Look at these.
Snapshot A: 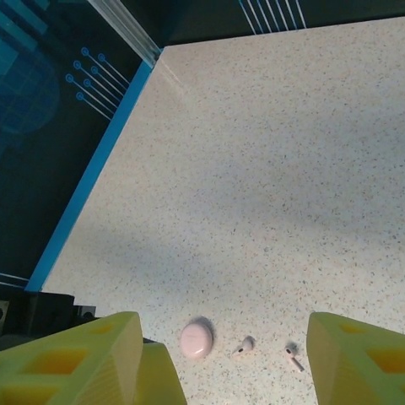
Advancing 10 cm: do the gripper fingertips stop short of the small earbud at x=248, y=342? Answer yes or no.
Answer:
yes
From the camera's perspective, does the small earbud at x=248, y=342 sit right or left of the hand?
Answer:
right
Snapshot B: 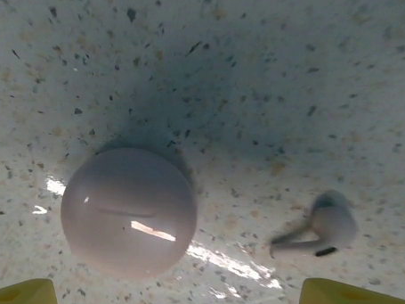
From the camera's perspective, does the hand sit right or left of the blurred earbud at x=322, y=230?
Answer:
left
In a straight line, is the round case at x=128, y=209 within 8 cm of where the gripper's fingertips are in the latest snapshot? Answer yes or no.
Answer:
yes
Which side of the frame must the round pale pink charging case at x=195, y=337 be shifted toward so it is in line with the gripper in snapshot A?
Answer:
right
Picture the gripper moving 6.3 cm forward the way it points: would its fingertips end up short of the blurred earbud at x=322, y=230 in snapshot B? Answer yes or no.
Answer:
no
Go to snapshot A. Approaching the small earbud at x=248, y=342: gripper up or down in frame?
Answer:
down
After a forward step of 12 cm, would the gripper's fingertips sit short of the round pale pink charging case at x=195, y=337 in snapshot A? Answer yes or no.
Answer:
yes
